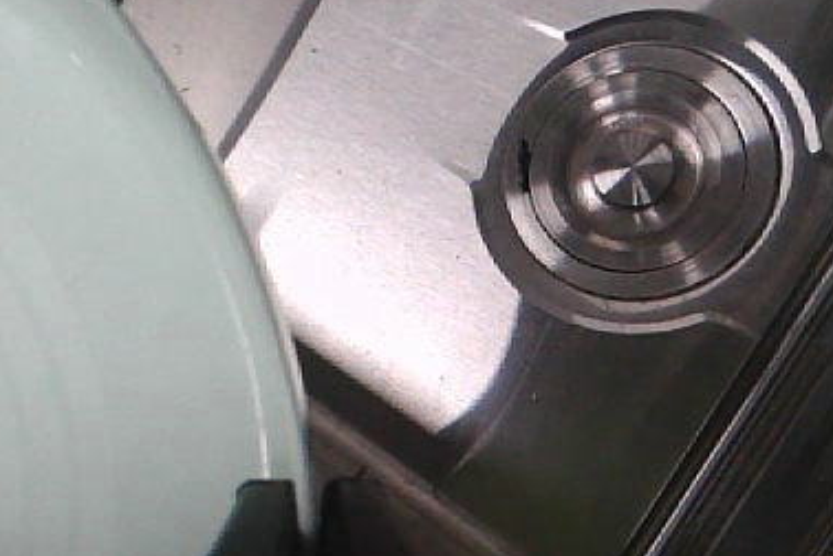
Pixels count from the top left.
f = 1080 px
Q1. gripper aperture needed for the round steel drain? No need to be exact. Spell it out.
A1. eleven centimetres

Q2. So how far away from us is the round steel drain in this picture? No need to be exact. Spell it out.
A2. forty-five centimetres

